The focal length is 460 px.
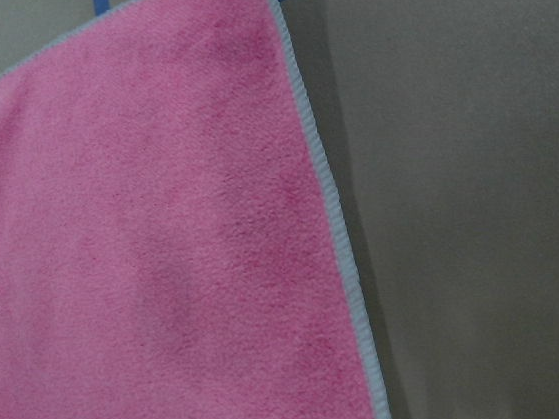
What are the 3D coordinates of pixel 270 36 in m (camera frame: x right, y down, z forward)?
(-0.004, -0.071, 0.188)

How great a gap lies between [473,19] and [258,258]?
0.380 ft

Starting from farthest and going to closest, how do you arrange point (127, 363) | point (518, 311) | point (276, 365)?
point (127, 363)
point (276, 365)
point (518, 311)

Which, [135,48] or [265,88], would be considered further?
[135,48]

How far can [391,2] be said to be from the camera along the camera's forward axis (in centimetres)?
16.9

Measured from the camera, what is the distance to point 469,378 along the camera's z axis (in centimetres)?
15.7

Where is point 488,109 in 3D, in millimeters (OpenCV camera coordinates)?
(69, -33, 155)

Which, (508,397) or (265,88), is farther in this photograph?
(265,88)

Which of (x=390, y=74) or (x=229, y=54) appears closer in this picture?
(x=390, y=74)

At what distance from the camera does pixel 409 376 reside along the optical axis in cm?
16.5

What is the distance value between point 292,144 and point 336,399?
98 mm

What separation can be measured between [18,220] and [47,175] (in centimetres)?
3.5

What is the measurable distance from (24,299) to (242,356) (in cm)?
14.2

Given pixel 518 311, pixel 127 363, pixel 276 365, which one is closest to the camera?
pixel 518 311

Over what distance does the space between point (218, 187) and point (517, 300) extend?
118 millimetres

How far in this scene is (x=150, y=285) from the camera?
8.21 inches

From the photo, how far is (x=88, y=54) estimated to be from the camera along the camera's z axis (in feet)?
0.759

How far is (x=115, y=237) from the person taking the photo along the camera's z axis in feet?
0.719

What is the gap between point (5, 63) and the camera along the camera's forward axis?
264 millimetres

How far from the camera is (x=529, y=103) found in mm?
150

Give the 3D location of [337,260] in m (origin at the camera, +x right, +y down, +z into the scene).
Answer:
(0.022, 0.019, 0.173)

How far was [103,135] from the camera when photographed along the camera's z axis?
225 mm

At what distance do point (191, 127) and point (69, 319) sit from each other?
0.118 m
